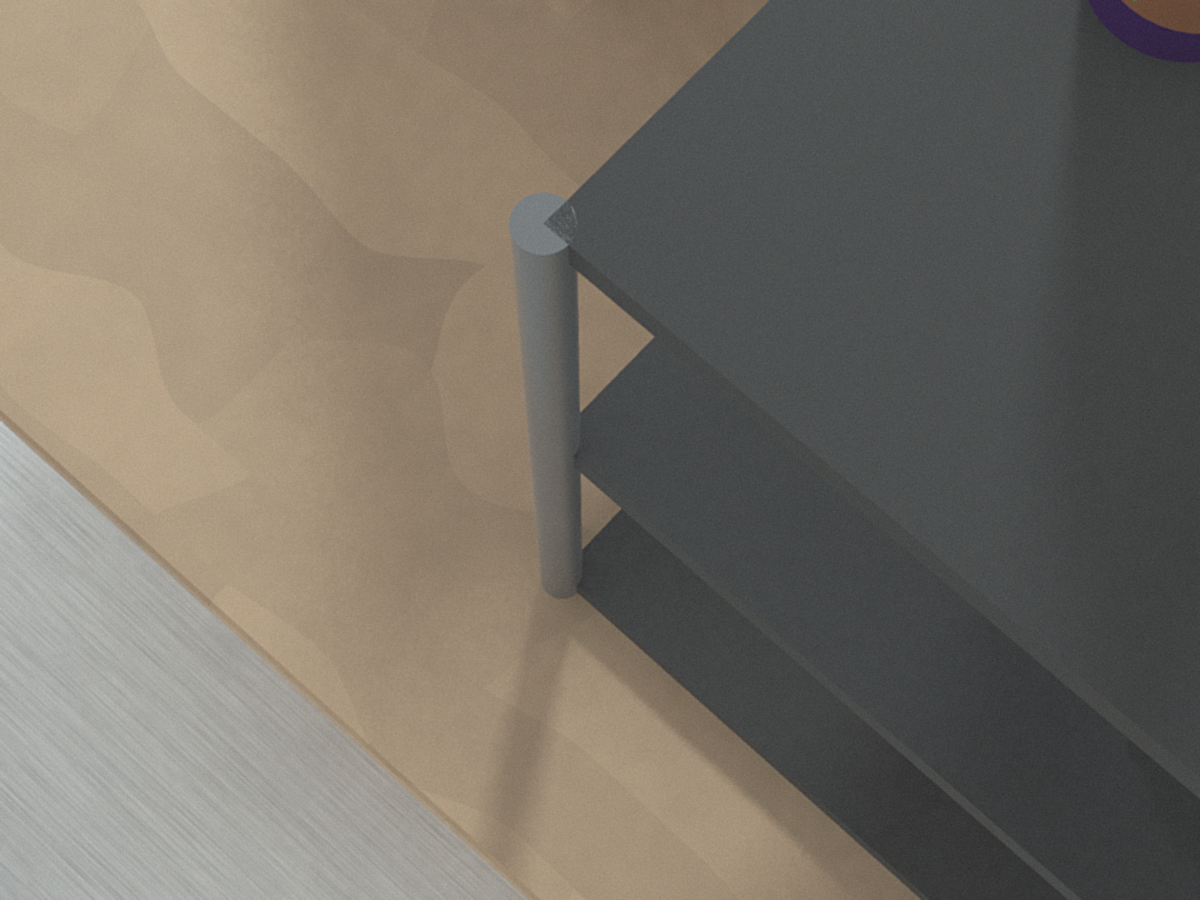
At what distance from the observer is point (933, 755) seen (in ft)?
2.140

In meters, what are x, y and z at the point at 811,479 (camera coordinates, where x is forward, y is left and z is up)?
(0.682, -0.071, -0.010)

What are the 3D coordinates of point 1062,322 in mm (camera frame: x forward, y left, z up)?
(514, -117, 32)

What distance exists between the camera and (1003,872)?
0.811 m

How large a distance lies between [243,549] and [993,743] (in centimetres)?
35.3

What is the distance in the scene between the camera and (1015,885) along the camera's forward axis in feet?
2.655

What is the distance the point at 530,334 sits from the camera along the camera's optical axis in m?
0.575

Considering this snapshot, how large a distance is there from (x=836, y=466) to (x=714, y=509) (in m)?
0.178

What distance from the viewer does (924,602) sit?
668 mm

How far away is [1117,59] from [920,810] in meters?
0.375

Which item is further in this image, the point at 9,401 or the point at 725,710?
the point at 9,401

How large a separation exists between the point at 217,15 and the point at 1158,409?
576mm

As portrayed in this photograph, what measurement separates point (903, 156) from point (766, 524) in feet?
0.594

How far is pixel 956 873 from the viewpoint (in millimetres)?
811

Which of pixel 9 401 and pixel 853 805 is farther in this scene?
pixel 9 401

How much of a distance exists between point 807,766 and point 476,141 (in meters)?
0.321

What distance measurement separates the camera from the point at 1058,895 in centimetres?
80.8

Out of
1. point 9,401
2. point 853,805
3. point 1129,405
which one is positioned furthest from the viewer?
point 9,401

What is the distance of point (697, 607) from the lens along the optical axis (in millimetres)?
845

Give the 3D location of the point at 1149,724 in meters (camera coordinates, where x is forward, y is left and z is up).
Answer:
(0.482, -0.130, -0.065)

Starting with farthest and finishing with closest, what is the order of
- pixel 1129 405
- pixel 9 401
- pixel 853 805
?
pixel 9 401 > pixel 853 805 > pixel 1129 405

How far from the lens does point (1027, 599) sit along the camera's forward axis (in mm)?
491
